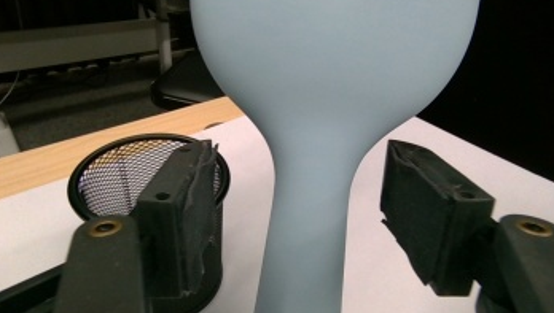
What distance is point (x=45, y=124) from the camera at? (in meters) -> 1.508 m
What distance is point (x=91, y=177) from the camera at? (in meters) -> 0.209 m
What distance is point (x=451, y=145) from the camera at? (in meters) -> 0.462 m
What distance is point (x=231, y=140) from the camera at? (in meters) -> 0.412 m
What distance is point (x=411, y=7) from the camera at? (in meters) -> 0.074 m
